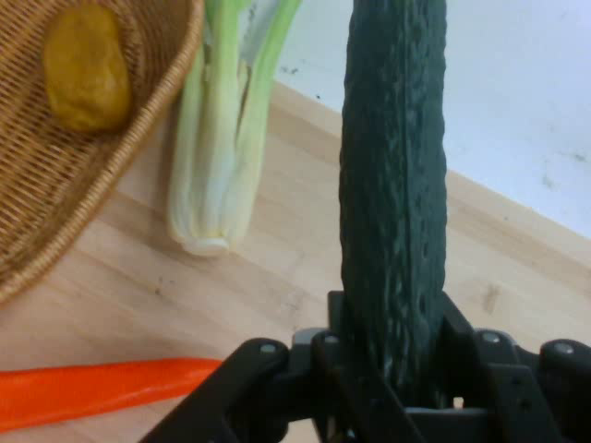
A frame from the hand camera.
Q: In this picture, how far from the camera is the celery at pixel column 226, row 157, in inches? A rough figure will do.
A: The depth is 14 inches.
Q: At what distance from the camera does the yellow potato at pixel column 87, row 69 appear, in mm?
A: About 352 millimeters from the camera.
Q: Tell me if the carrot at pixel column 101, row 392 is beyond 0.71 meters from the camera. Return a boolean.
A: False
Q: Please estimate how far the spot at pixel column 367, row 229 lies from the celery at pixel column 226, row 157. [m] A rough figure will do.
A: 0.23 meters or so.
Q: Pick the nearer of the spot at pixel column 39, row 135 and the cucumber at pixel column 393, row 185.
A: The cucumber at pixel column 393, row 185 is nearer.
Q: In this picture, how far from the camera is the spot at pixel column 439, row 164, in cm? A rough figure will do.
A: Maybe 15 centimeters.
